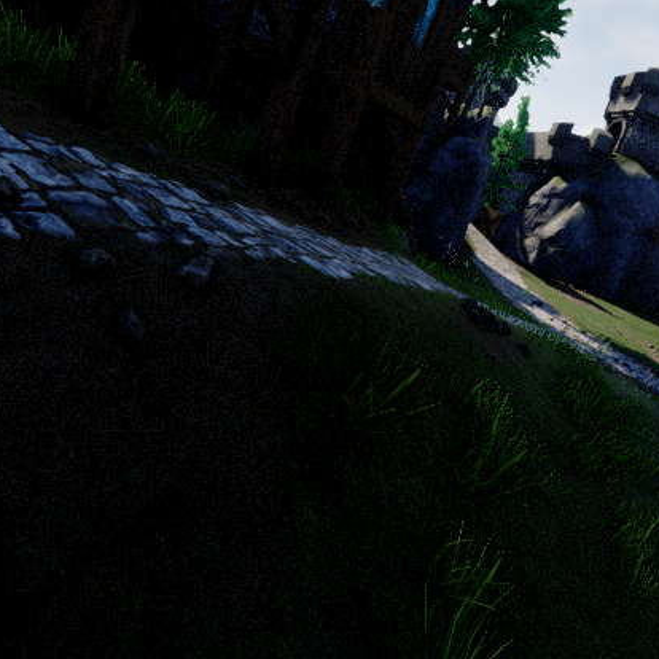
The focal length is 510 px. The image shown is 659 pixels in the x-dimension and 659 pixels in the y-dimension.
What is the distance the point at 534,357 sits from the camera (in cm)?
853

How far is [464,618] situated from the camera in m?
3.45

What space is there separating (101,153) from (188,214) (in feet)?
3.29

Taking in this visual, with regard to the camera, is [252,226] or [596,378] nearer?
[252,226]

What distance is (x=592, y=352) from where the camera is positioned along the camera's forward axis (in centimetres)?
1821

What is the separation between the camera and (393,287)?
5650 mm

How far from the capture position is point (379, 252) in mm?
8950

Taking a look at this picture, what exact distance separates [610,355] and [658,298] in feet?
72.0

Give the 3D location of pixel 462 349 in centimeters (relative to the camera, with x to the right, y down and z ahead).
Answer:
(159, 22, 602)

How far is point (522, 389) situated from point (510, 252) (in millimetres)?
34039

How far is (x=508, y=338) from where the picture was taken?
319 inches

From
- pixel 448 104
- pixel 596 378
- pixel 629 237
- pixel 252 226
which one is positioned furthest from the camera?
pixel 629 237

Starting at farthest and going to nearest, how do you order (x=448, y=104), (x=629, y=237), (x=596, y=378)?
(x=629, y=237) > (x=448, y=104) > (x=596, y=378)

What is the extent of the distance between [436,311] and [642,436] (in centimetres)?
635

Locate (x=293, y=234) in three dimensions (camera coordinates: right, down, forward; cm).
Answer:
(-37, -103, 539)

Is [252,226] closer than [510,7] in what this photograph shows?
Yes

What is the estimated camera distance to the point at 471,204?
81.6 ft

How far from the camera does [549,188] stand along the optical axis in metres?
38.3

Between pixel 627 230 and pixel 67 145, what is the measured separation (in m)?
40.1

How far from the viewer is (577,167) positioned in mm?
38612

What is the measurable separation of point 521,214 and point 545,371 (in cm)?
3432

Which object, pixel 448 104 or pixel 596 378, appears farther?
pixel 448 104

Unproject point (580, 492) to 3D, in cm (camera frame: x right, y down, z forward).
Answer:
(301, 192, 615)
